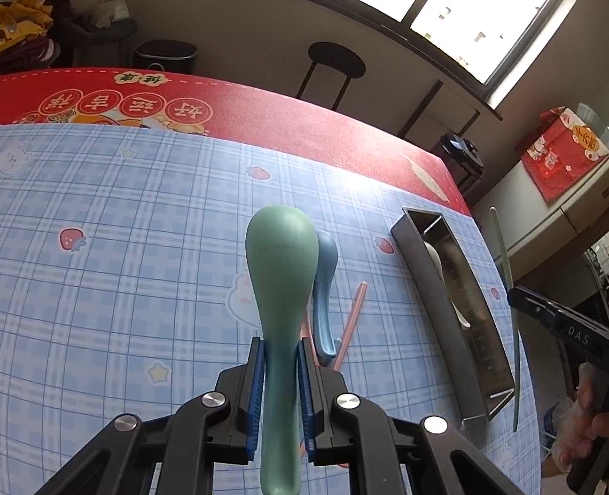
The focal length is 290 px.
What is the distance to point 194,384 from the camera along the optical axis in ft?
0.59

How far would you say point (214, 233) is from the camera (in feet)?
0.86

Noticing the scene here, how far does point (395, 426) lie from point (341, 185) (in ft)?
1.17

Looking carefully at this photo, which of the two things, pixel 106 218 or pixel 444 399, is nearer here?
pixel 106 218

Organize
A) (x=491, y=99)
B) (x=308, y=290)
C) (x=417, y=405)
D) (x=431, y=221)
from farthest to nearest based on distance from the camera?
(x=491, y=99) > (x=431, y=221) > (x=417, y=405) > (x=308, y=290)

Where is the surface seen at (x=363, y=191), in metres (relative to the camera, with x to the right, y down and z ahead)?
(0.086, -0.082, 0.411)

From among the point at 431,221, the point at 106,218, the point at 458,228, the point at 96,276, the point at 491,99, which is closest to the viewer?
the point at 96,276

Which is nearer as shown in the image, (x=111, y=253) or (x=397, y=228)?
(x=111, y=253)

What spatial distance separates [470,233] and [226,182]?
0.46 m

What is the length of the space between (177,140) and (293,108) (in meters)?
0.25

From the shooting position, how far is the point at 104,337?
6.61 inches

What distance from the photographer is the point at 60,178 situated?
0.22 metres

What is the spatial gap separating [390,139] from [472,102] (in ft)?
3.70

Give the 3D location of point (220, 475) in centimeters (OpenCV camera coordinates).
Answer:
(-5.6, 15.8, 14.8)

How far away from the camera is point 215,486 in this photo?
0.464ft

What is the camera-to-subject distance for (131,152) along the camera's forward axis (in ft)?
0.91

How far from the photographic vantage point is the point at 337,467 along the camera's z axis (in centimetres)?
18.3

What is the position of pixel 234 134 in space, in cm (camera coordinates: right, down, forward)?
(-9.3, -15.8, 36.9)

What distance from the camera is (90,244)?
20.1cm

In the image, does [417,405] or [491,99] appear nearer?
[417,405]

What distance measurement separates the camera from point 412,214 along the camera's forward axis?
1.212 feet

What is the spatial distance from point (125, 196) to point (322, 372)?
0.835ft

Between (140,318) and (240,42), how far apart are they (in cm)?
114.5
